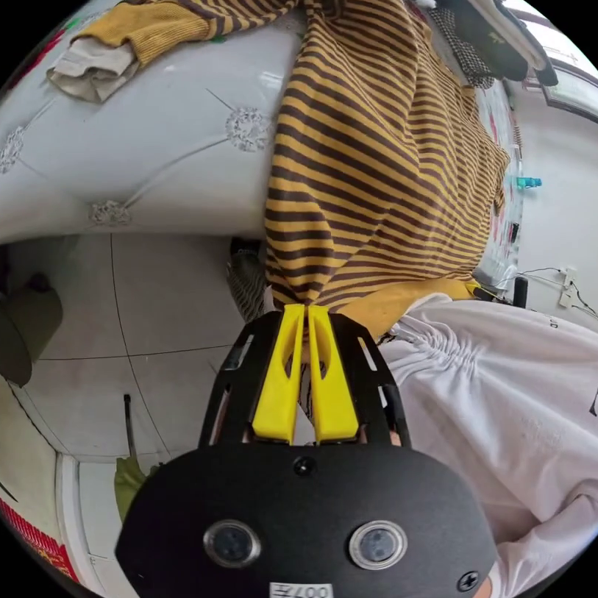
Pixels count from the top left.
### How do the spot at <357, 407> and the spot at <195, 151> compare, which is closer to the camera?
That would be the spot at <357, 407>.

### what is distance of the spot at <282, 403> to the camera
Roughly 6.8 cm from the viewpoint.

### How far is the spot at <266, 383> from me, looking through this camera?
Roughly 7.4 cm from the viewpoint.

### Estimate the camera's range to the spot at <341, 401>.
It's 6.7 cm away.

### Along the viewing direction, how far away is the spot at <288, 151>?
I'd say 10.9 cm.

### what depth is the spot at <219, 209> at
Close to 12.6 cm.

